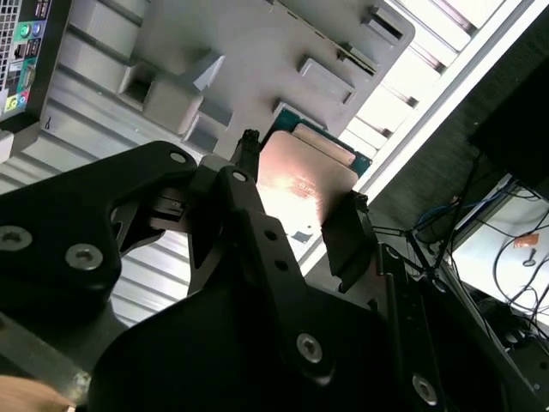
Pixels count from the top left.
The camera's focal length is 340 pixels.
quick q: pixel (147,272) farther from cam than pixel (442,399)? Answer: Yes.
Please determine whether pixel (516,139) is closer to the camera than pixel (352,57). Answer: No.
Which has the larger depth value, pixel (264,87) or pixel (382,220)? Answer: Pixel (382,220) is further away.
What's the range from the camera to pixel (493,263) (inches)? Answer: Pixel (493,263) sits about 54.6 in away.
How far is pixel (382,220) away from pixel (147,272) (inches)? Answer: Approximately 46.1 in.
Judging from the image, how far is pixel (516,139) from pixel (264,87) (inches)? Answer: Approximately 42.5 in.
